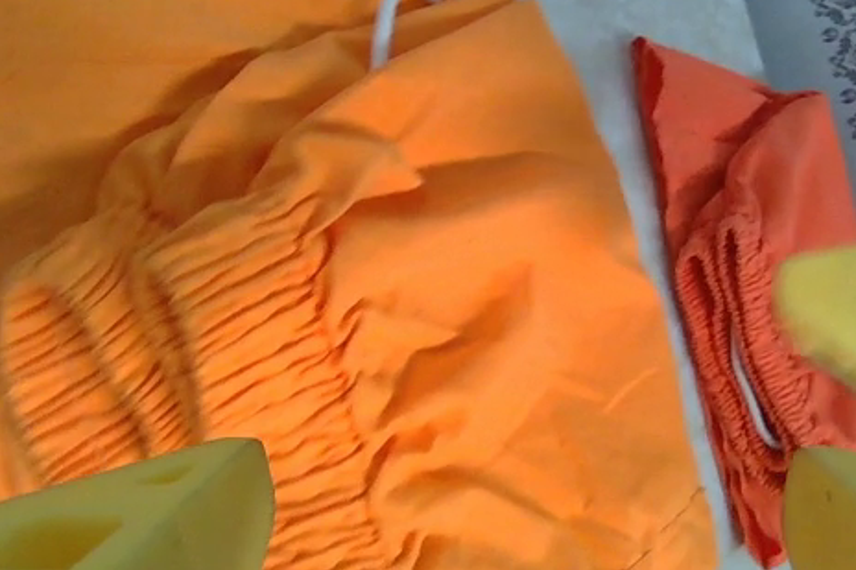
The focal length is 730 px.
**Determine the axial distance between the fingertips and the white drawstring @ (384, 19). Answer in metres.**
0.213 m

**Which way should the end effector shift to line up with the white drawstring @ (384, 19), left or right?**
left

